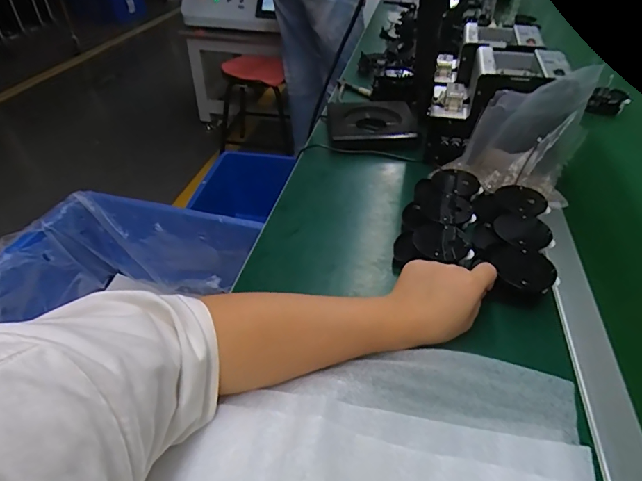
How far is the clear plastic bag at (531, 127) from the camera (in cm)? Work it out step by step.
Endpoints: (591, 65), (551, 208)
True size ≈ 19.7 cm
Apparent size = √((591 − 551)² + (208 − 65)²) = 148 px
Focal length ≈ 420 px
Distance = focal length × true size ÷ apparent size = 420 × 19.7 ÷ 148 = 55.9 cm
